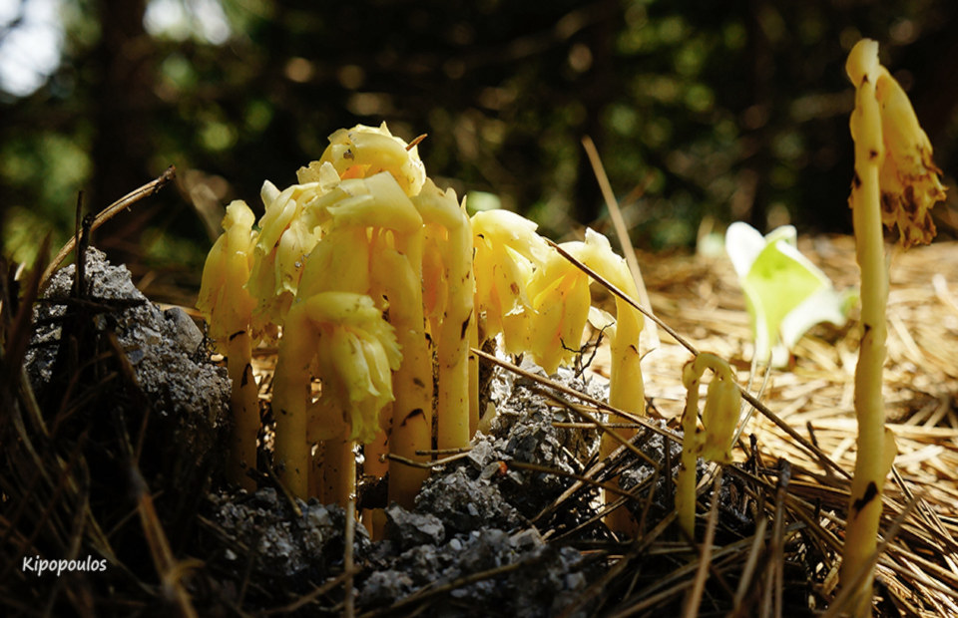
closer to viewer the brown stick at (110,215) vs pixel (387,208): pixel (387,208)
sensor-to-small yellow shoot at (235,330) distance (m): 0.172
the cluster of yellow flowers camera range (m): 0.162
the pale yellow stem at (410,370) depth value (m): 0.166
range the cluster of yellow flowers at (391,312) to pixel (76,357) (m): 0.052
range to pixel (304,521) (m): 0.156
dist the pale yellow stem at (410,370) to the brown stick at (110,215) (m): 0.064
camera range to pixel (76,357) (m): 0.160
